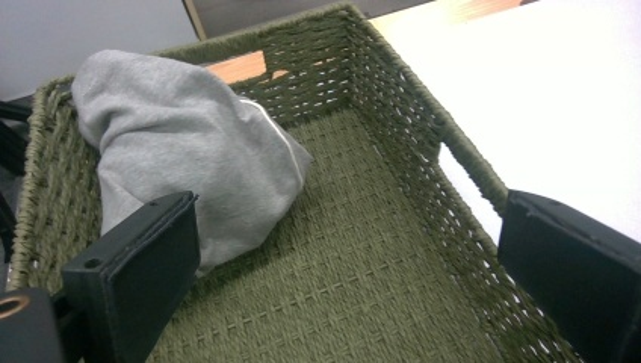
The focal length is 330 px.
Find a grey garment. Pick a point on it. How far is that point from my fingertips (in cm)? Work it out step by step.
Where the fingertips would meet: pixel (348, 203), depth: about 11.4 cm
Grey garment: pixel (183, 136), depth: about 21.4 cm
Ahead = object depth - fingertip depth = 21.4 - 11.4 = 10.0 cm
Right of the fingertips: about -9.9 cm
Down from the fingertips: about -3.7 cm
Total distance = sqrt(ahead^2 + right^2 + down^2) = sqrt(10.0^2 + (-9.9)^2 + (-3.7)^2) = 14.5 cm
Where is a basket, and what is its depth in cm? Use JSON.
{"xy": [372, 283], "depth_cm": 26.3}
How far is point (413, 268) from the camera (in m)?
0.267
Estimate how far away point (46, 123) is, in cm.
23.2
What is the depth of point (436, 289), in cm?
25.6
